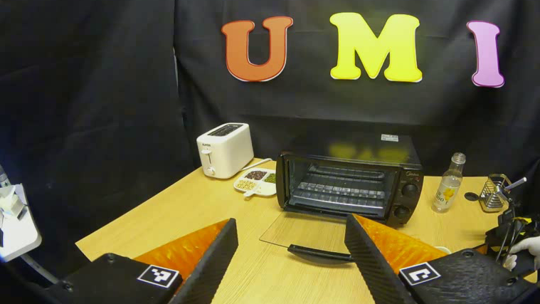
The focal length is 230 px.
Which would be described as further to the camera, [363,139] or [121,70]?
[121,70]

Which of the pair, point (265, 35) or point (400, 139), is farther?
point (265, 35)

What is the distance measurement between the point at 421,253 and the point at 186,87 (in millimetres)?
1049

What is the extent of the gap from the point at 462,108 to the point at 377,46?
0.412 metres

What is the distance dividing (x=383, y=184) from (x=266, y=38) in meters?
0.722

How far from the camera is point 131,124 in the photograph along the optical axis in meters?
0.815

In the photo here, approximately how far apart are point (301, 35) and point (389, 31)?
332 mm

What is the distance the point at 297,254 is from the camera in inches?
15.91

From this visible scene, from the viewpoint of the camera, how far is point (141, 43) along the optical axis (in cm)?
72.9

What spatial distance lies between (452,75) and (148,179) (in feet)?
4.343

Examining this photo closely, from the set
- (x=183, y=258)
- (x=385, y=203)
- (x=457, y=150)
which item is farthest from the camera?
(x=457, y=150)

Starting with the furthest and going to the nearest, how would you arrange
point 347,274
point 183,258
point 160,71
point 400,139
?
point 160,71, point 400,139, point 347,274, point 183,258

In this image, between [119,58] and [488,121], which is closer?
[488,121]

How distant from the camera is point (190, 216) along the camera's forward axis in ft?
1.909

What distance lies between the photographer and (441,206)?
44.9cm

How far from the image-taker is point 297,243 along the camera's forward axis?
1.547ft

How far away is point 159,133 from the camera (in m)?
0.921

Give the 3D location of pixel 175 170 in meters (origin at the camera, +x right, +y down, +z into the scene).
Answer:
(-0.452, 0.109, 1.022)

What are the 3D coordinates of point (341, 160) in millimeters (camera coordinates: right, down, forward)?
(147, 22, 452)

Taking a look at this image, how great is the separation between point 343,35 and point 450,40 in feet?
1.341

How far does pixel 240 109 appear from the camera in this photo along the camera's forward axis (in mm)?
923

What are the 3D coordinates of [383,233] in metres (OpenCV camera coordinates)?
(0.064, 0.057, 0.113)

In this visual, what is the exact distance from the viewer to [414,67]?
0.621m
